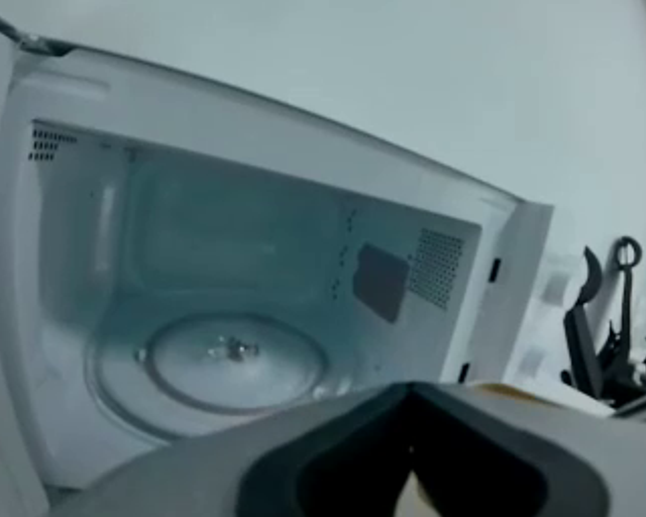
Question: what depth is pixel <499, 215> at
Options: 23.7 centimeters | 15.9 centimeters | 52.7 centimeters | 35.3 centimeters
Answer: 23.7 centimeters

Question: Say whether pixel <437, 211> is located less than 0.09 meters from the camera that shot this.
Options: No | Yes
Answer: No

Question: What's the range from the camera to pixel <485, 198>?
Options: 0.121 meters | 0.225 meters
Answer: 0.225 meters

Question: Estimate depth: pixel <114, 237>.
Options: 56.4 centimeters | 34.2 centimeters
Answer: 34.2 centimeters

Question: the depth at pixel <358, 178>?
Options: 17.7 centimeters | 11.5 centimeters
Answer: 17.7 centimeters

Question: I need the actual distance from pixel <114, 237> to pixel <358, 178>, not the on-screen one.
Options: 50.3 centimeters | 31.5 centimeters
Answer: 31.5 centimeters

